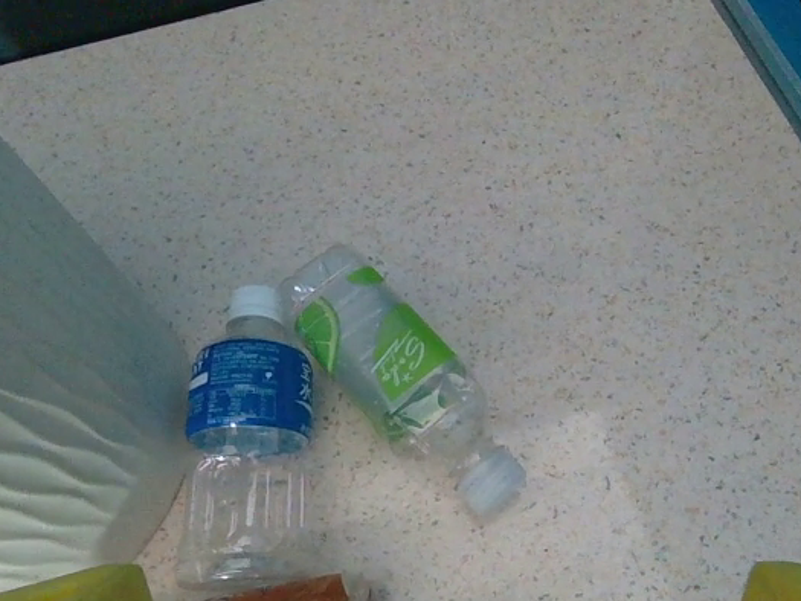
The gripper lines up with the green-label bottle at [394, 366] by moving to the left.
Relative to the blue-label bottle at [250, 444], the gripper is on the right.
